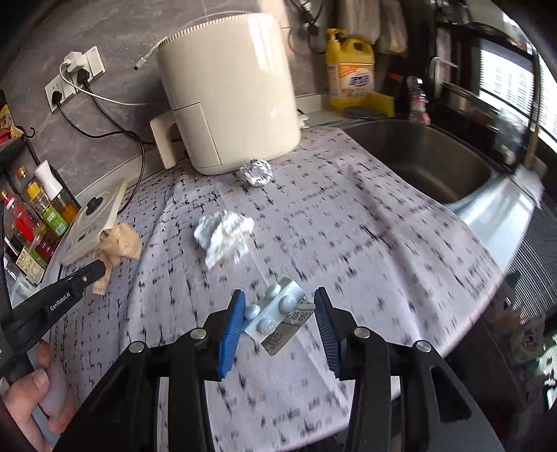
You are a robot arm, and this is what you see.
the spot at pixel [218, 81] camera depth (m): 0.23
the spot at pixel [102, 282] camera depth (m): 0.18
the spot at pixel [316, 328] camera depth (m): 0.16
the spot at pixel [338, 286] camera depth (m): 0.19
the spot at pixel [181, 69] camera depth (m): 0.20
the spot at pixel [250, 274] camera depth (m): 0.21
the spot at pixel [181, 69] to the spot at pixel [316, 328] straight line (m): 0.35
the spot at pixel [150, 318] depth (from camera) (m): 0.19
